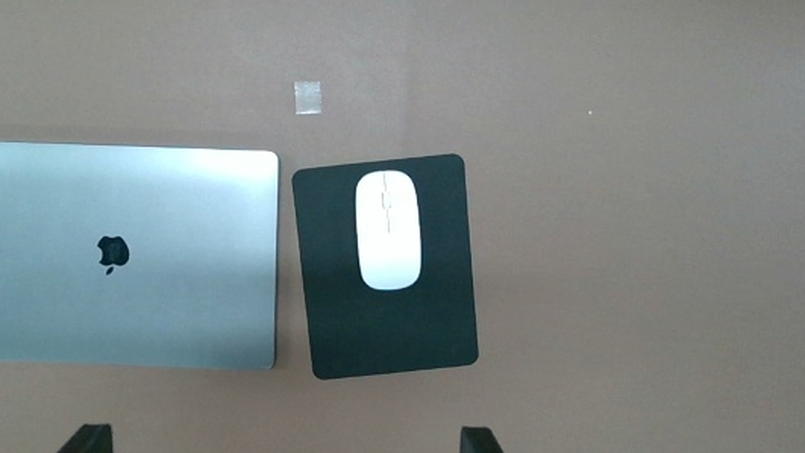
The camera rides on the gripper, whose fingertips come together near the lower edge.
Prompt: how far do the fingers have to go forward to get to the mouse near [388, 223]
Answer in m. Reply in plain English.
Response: About 0.399 m along the axis.

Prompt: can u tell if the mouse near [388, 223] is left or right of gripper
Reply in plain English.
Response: The mouse near [388, 223]? right.

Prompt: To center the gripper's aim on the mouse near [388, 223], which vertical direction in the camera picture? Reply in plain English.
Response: It's up.

